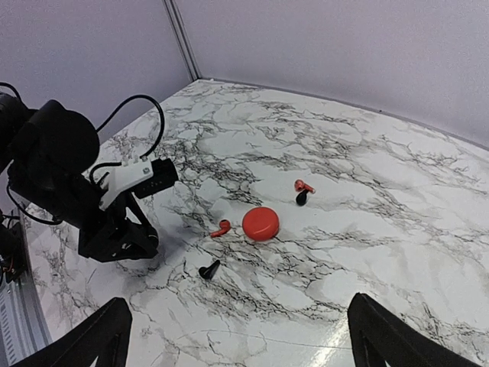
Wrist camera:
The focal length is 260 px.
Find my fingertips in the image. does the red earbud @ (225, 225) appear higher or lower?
higher
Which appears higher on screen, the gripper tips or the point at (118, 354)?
the gripper tips
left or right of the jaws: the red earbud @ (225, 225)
left
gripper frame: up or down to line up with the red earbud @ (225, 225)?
down
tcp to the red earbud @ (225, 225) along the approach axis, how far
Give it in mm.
237 millimeters
